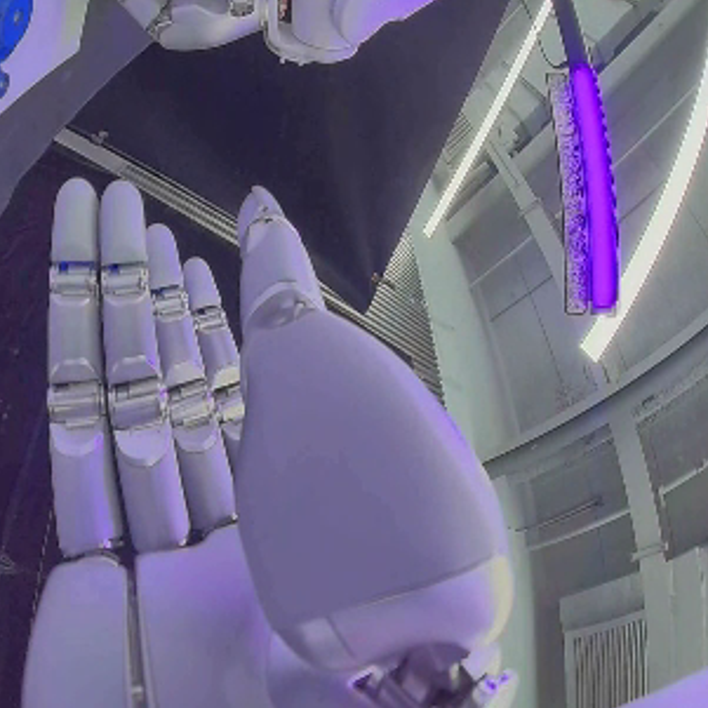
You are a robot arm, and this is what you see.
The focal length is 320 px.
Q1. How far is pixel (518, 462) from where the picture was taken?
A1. It's 186.3 centimetres away.

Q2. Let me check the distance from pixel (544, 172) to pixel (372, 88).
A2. ~239.7 centimetres

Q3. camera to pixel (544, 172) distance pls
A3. Close to 257.4 centimetres.

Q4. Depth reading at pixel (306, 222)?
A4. Its depth is about 118.5 centimetres.

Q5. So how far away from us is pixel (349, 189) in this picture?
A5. Approximately 120.2 centimetres.

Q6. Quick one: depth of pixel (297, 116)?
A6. Roughly 96.9 centimetres from the viewpoint.

